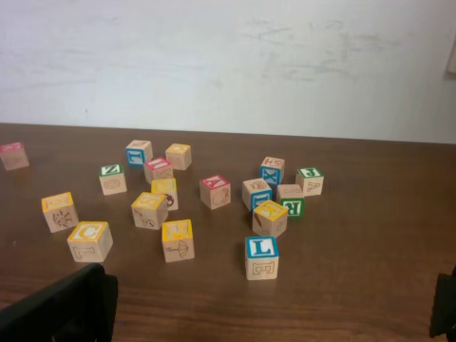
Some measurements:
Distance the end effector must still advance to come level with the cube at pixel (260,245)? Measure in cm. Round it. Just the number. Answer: 18
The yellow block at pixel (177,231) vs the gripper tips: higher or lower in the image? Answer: Higher
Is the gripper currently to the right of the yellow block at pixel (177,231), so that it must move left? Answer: Yes
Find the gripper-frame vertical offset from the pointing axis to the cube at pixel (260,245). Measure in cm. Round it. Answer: down: 13
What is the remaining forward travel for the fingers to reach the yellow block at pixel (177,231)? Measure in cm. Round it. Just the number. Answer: 20
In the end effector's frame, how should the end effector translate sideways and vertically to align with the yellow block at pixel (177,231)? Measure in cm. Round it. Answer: left: 9 and down: 12
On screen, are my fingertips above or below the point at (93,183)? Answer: Below
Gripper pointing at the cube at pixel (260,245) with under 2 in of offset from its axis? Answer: No
